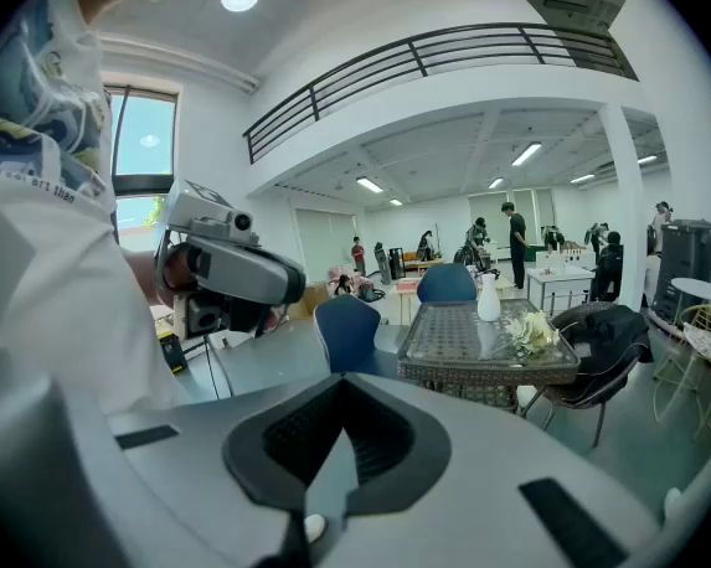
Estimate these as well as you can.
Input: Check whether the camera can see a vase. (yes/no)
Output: yes
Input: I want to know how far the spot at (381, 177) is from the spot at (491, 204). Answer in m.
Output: 4.23
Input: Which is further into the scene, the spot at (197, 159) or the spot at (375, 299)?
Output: spot at (375, 299)
